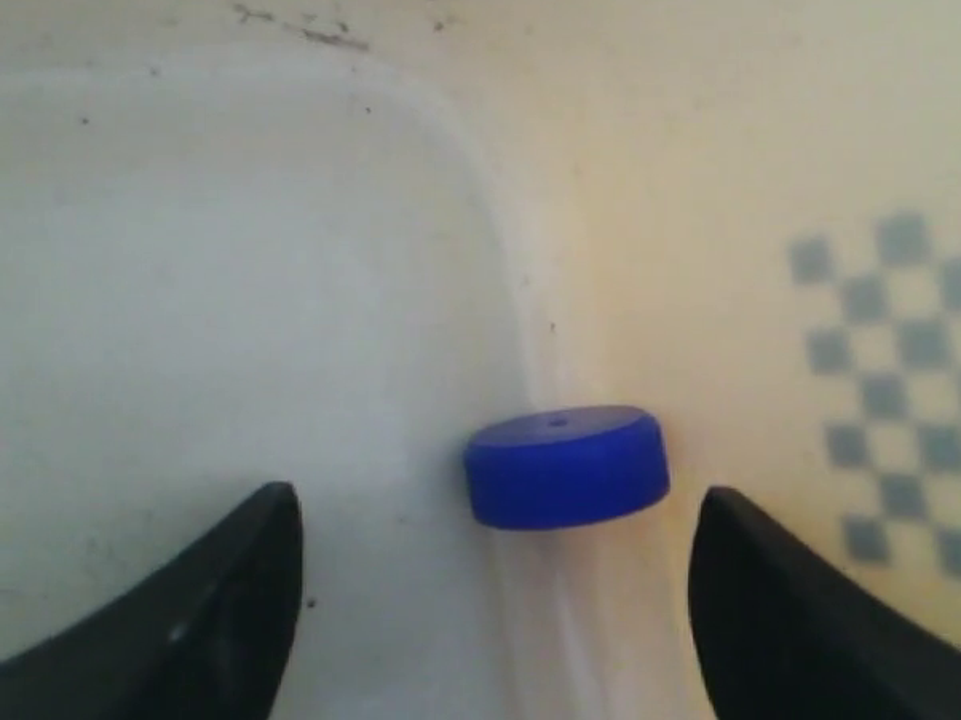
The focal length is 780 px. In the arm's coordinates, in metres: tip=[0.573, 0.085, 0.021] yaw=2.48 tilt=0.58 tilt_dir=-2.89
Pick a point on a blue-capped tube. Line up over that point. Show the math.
Blue-capped tube: at (567, 466)
Spot straight below the gripper: (470, 526)
Gap right in the image ≈ 0.006 m
Gap up in the image ≈ 0.011 m
Image right, in the arm's axes = (cos(yaw), sin(yaw)) = (cos(2.48), sin(2.48)) = (-0.789, 0.614)
Image up, in the arm's axes = (-sin(yaw), cos(yaw)) = (-0.614, -0.789)
Move = gap right · image right + gap up · image up = 0.006 · (-0.789, 0.614) + 0.011 · (-0.614, -0.789) = (-0.011, -0.005) m
Target = tip + move = (0.573, 0.085) + (-0.011, -0.005) = (0.562, 0.080) m
Distance to move = √((-0.011)² + (-0.005)²) = 0.012 m
Lined up before the move (within 0.02 m)? 0.012 < 0.02, so yes
